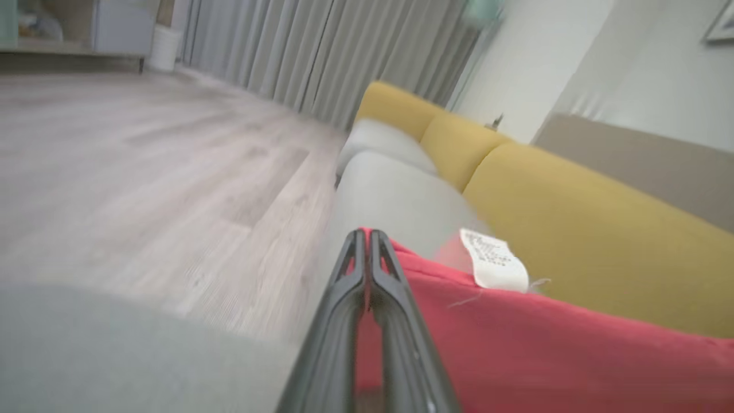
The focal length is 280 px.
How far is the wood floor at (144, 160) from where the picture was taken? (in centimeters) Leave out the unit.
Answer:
114.8
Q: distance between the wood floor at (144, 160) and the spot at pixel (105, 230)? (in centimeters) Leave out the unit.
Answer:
49.5
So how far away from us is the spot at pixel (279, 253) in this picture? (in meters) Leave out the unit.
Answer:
0.996
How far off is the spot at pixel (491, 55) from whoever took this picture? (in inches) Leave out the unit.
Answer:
100.9
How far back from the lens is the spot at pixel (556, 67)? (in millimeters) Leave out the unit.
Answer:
1585
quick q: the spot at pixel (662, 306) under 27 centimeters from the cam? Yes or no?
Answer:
No
